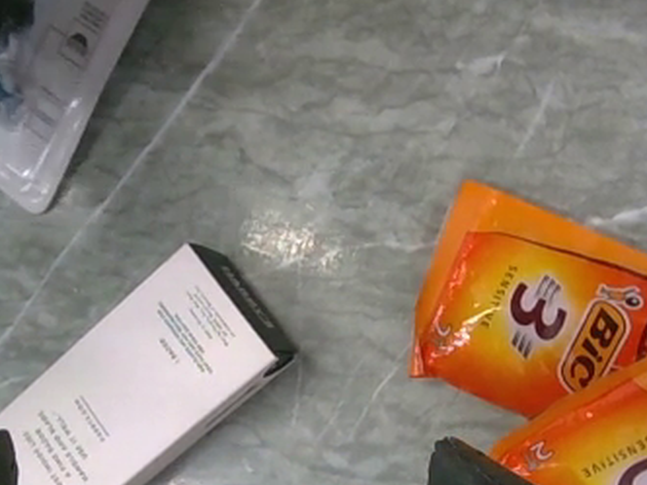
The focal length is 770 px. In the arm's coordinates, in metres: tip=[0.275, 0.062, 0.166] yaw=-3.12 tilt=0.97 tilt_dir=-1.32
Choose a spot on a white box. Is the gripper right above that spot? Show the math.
White box: at (133, 406)
Spot straight below the gripper: (362, 427)
Gap right in the image ≈ -0.080 m
Gap up in the image ≈ 0.008 m
Image right, in the arm's axes = (cos(yaw), sin(yaw)) = (cos(-3.12), sin(-3.12)) = (-1.000, -0.022)
Image up, in the arm's axes = (-sin(yaw), cos(yaw)) = (0.022, -1.000)
Move = gap right × image right + gap up × image up = -0.080 × (-1.000, -0.022) + 0.008 × (0.022, -1.000) = (0.080, -0.006) m
Target = tip + move = (0.275, 0.062) + (0.080, -0.006) = (0.355, 0.056) m
Distance to move = √(0.080² + (-0.006)²) = 0.080 m
Lined up (within 0.02 m)? 0.080 ≥ 0.02, so no
